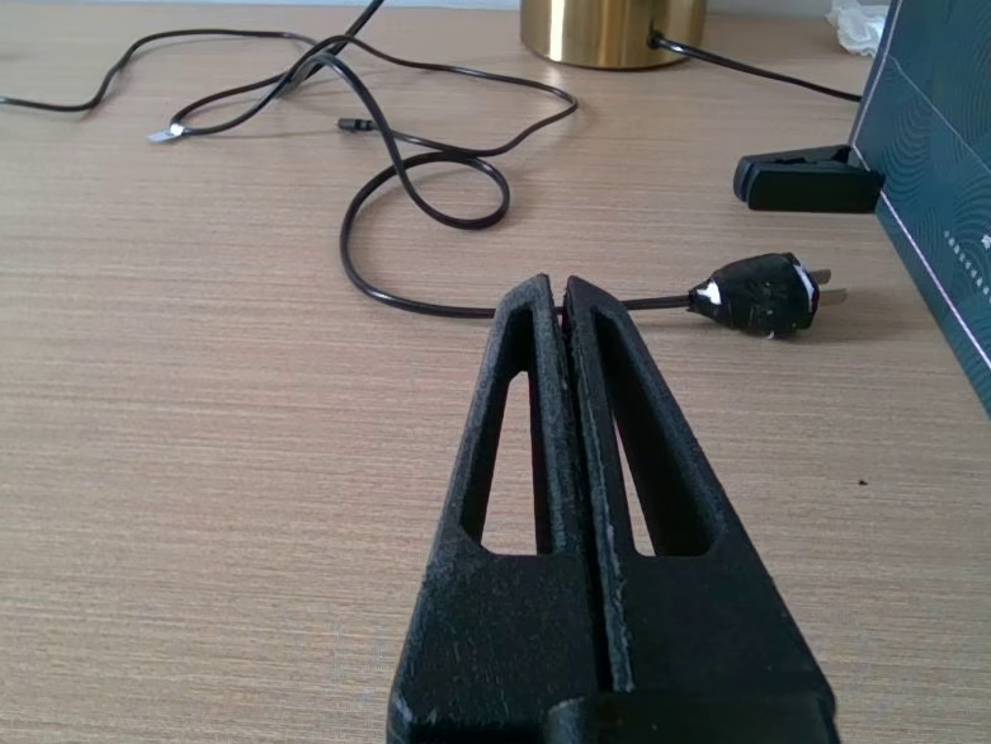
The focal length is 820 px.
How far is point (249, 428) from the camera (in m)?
0.266
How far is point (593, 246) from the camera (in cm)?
35.0
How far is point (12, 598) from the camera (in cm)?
21.7
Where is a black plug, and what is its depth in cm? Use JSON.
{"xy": [759, 295], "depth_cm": 29.5}
